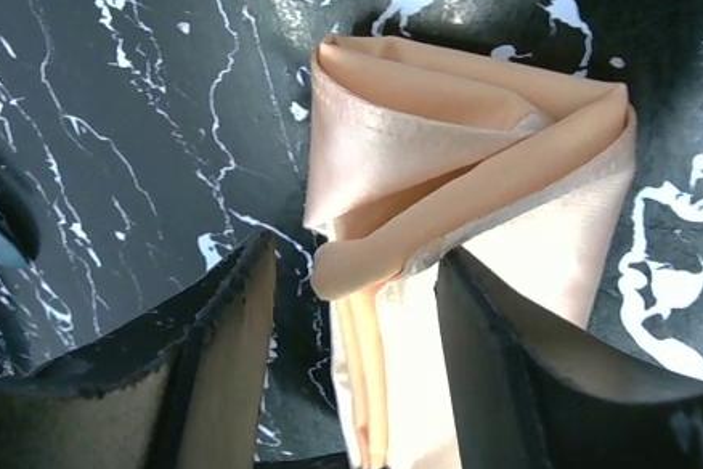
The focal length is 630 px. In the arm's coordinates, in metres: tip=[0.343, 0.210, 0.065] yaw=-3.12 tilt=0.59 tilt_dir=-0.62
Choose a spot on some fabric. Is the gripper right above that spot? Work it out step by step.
Fabric: pixel (443, 148)
Going straight down, the gripper lands at: (352, 249)
Gap right in the picture ≈ 0.013 m
Gap up in the picture ≈ 0.021 m
Picture right, in the arm's axes = (cos(yaw), sin(yaw)) = (cos(-3.12), sin(-3.12)) = (-1.000, -0.022)
Picture up, in the arm's axes = (-sin(yaw), cos(yaw)) = (0.022, -1.000)
Move = gap right × picture right + gap up × picture up = 0.013 × (-1.000, -0.022) + 0.021 × (0.022, -1.000) = (-0.013, -0.021) m
Goal = tip + move = (0.343, 0.210) + (-0.013, -0.021) = (0.330, 0.189) m
Length of the move = √((-0.013)² + (-0.021)²) = 0.025 m
Lined up (within 0.02 m)? 0.025 ≥ 0.02, so no
